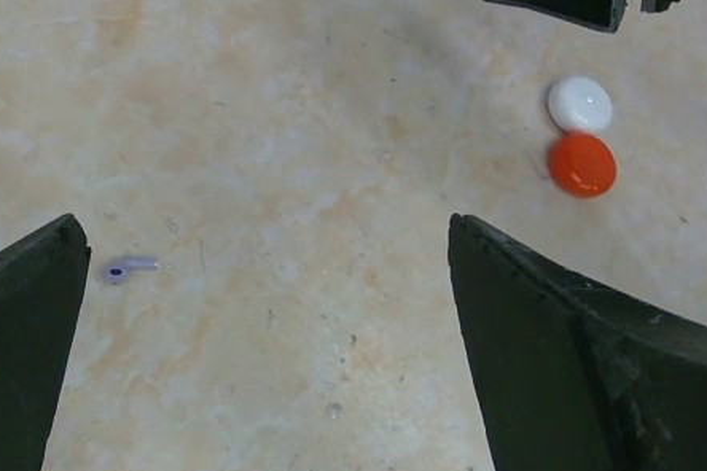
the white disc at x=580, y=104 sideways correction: right: 23.5 centimeters
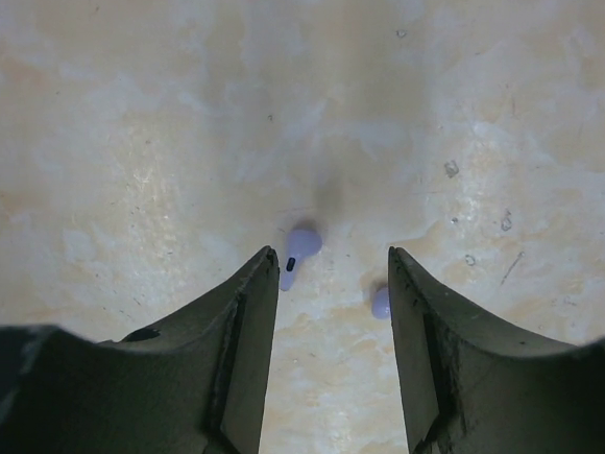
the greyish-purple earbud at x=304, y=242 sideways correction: left: 1.4 centimeters
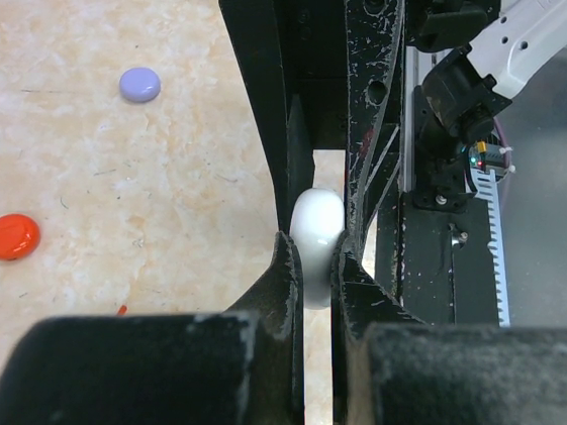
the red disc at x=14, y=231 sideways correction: left: 31.6 centimeters
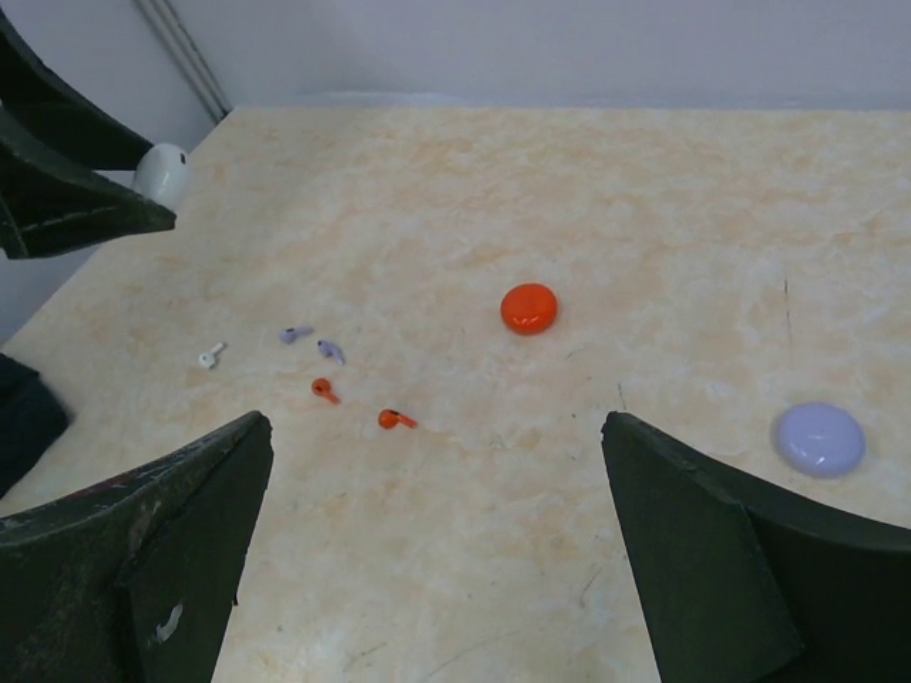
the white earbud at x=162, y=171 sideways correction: left: 17.4 centimeters
